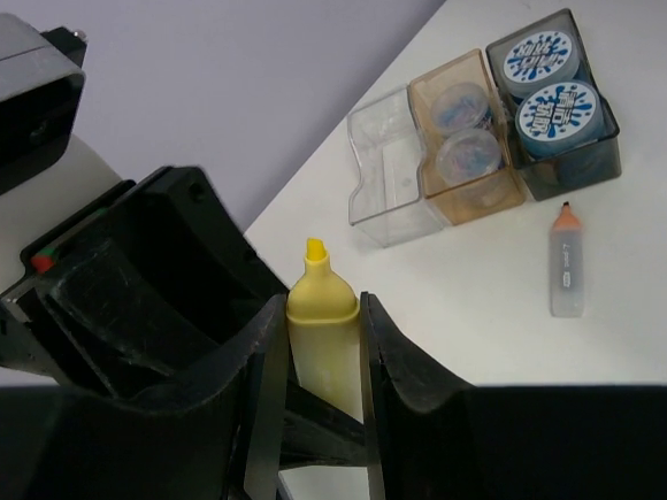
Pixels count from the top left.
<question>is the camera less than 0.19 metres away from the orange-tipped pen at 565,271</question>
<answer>Nope</answer>
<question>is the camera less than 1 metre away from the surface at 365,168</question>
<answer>Yep</answer>
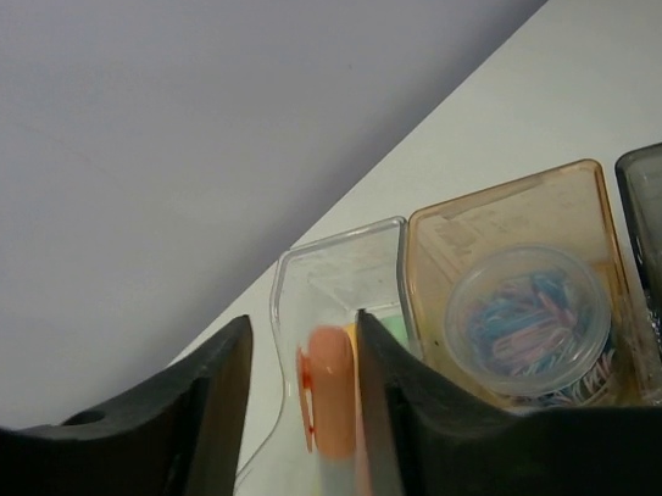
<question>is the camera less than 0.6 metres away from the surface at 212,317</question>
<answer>Yep</answer>
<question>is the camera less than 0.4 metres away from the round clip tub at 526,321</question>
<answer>Yep</answer>
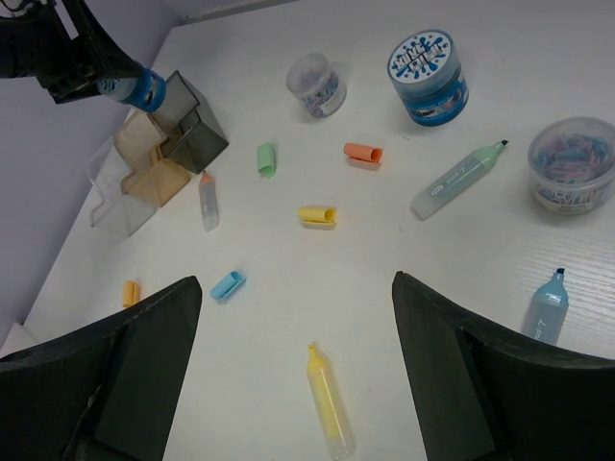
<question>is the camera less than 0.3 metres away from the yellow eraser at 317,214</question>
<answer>Nope</answer>
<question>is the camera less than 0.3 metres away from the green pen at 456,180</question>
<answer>Nope</answer>
